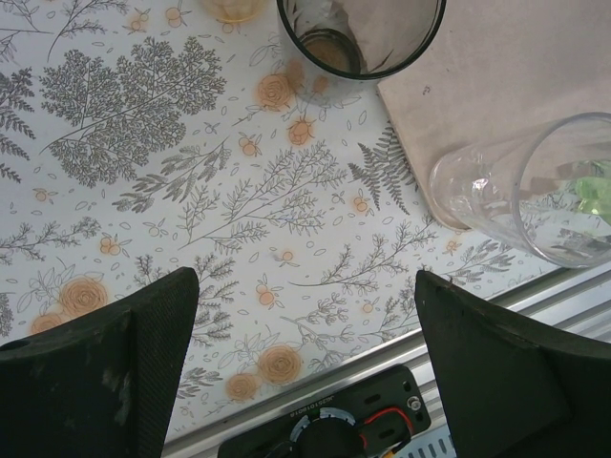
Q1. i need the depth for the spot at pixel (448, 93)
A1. 32.1 cm

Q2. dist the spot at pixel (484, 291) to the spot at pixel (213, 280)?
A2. 25.4 cm

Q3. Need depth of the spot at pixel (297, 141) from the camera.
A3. 31.9 cm

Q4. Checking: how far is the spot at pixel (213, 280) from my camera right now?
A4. 33.0 cm

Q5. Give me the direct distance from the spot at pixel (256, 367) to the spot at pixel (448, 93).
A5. 29.9 cm

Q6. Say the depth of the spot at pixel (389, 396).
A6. 35.1 cm

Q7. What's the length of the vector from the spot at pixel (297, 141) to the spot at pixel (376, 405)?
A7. 25.5 cm

